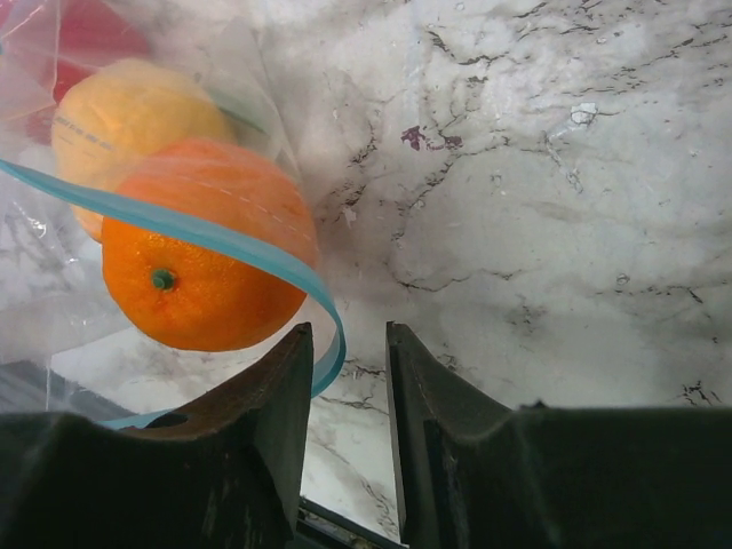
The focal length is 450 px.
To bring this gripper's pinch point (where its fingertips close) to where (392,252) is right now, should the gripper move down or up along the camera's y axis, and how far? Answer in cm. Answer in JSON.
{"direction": "up", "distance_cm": 3.1}

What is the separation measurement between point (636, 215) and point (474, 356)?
8.1 centimetres

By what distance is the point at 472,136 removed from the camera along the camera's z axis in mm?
165

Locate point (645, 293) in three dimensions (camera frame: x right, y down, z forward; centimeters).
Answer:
(9.2, 0.5, 14.8)

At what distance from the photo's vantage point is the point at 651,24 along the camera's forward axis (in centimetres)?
12.9

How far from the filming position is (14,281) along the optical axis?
1.428 feet

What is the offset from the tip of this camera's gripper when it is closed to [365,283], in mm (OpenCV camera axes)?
(4, -17, 59)

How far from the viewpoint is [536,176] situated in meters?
0.157

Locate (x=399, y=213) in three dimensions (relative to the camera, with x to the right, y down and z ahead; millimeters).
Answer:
(13, -27, 189)

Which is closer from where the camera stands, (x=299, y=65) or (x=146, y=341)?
(x=299, y=65)

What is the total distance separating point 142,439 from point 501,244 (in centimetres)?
15.0

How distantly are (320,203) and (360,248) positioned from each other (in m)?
0.029

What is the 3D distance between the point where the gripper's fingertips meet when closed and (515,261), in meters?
0.068

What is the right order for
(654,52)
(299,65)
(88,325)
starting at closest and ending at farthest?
(654,52), (299,65), (88,325)

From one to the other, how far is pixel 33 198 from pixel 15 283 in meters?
0.119

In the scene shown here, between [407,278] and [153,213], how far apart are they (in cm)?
11.4

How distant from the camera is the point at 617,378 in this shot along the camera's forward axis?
159mm

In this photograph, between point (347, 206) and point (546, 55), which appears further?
point (347, 206)

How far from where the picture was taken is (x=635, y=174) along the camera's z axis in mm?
141

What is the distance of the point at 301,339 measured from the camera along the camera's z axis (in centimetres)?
13.0

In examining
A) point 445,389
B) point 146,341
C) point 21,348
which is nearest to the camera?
point 445,389

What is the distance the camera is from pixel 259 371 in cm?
10.2

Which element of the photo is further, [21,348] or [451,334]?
[21,348]

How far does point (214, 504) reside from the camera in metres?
0.058

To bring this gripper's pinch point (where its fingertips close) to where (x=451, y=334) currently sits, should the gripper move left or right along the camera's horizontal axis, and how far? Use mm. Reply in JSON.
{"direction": "right", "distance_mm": 41}

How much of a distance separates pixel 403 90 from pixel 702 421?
0.165 metres

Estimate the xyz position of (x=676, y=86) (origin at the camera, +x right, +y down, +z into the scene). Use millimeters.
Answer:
(90, -56, 130)
